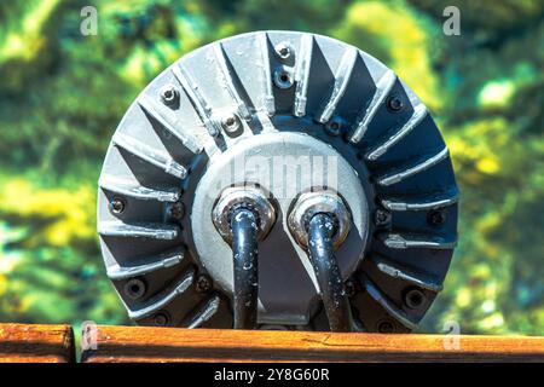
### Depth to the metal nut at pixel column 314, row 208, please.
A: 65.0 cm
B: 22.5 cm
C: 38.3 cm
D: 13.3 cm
A

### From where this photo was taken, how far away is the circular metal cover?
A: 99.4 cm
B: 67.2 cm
B

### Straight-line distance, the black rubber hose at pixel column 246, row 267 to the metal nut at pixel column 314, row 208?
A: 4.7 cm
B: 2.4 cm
A

